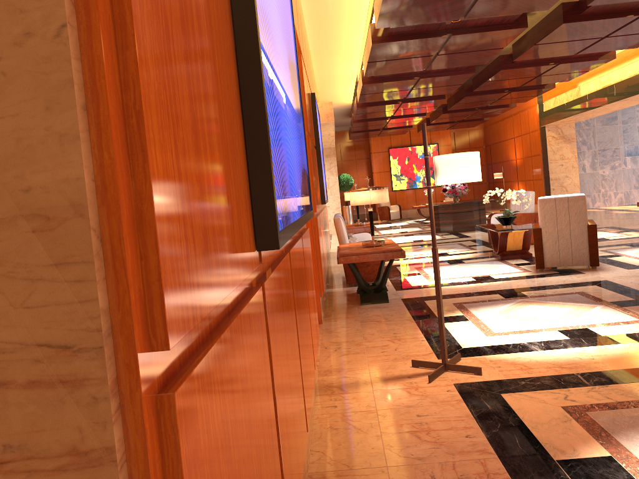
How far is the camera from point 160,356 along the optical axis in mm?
668

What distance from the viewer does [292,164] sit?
2115 millimetres

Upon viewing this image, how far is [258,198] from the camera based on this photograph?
4.41 feet

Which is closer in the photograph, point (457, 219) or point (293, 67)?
point (293, 67)

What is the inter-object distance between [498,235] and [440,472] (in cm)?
699

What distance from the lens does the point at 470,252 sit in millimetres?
9721

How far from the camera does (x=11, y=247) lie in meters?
0.58

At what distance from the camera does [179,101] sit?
784 millimetres

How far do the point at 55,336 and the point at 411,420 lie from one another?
2.70 m

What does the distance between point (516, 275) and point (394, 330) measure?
9.09 ft

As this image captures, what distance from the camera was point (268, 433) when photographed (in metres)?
1.28

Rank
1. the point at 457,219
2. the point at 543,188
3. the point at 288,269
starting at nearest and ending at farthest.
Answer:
the point at 288,269 < the point at 457,219 < the point at 543,188

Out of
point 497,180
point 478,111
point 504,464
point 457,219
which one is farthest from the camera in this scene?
point 497,180

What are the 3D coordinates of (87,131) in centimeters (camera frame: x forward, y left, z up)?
(59, 25, 9)

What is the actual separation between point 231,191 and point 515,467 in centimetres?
199

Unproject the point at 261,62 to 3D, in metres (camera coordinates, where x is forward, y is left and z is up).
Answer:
(1.34, 0.14, 0.38)

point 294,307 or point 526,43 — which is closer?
point 294,307

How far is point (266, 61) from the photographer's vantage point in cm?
154

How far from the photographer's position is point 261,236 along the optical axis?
4.42ft

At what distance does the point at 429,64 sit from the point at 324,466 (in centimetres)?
813

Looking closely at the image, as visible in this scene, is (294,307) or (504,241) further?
(504,241)

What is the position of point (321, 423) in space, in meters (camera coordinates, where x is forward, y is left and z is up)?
(3.05, -0.01, -1.14)

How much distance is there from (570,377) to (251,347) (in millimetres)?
2861
